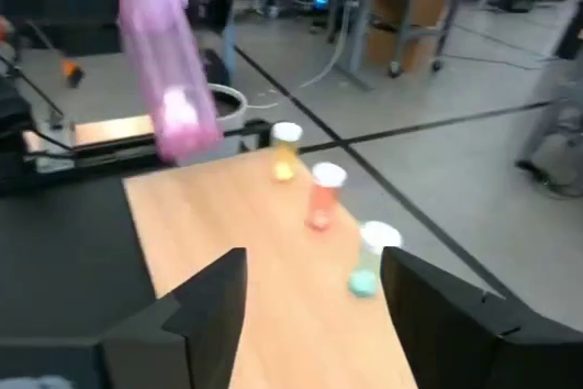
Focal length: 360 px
1. What translation of the gripper, in its own frame, lands the fingertips on the pink bottle at <157, 33> (cm)?
left: 5.2 centimeters, then up: 6.7 centimeters, then forward: 3.7 centimeters
